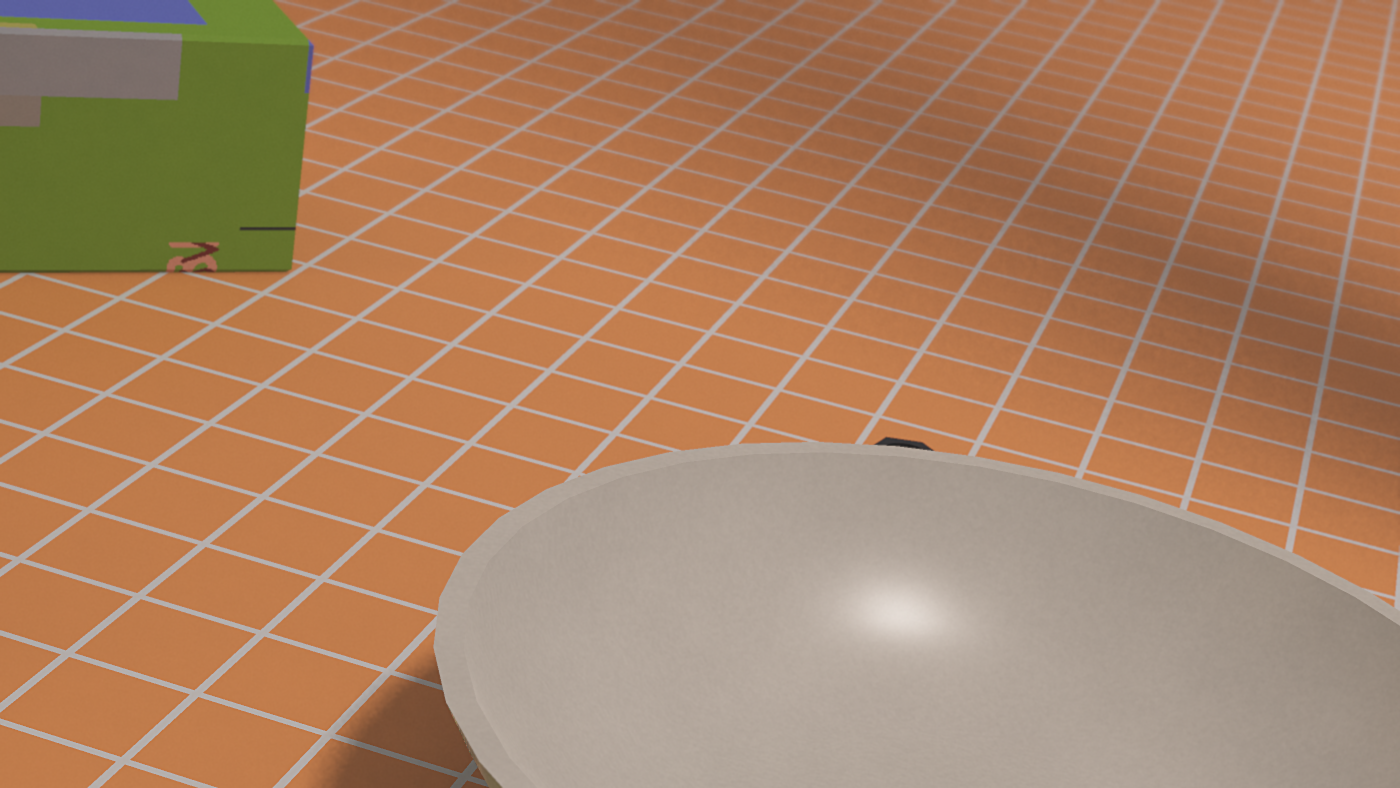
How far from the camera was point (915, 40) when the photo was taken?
61.8 cm

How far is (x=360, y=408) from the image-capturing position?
35.6 cm

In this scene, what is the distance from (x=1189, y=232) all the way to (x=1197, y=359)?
0.076 m

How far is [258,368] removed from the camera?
14.30 inches

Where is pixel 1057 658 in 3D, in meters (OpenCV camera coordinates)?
(0.043, 0.032, 0.296)

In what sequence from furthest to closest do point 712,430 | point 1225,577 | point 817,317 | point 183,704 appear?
1. point 817,317
2. point 712,430
3. point 1225,577
4. point 183,704

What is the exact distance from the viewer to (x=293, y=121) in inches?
15.34

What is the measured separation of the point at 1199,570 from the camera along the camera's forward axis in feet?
0.972

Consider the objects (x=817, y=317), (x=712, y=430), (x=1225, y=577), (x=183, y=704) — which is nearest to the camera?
(x=183, y=704)

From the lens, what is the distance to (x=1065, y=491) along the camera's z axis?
0.992ft

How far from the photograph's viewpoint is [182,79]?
0.379 meters

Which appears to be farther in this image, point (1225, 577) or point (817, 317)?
point (817, 317)

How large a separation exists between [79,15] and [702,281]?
0.116 meters

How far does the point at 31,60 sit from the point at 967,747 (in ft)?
0.596

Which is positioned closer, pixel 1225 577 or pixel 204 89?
pixel 1225 577

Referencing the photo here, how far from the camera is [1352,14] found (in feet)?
2.416

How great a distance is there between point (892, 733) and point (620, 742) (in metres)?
0.037

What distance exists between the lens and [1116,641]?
296mm

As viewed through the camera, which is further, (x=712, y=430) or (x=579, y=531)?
(x=712, y=430)

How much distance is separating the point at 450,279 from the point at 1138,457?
0.387ft

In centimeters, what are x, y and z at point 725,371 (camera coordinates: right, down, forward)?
(0.4, -0.4, 39.2)

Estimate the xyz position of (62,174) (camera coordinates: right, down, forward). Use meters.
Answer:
(-0.099, -0.034, 0.378)
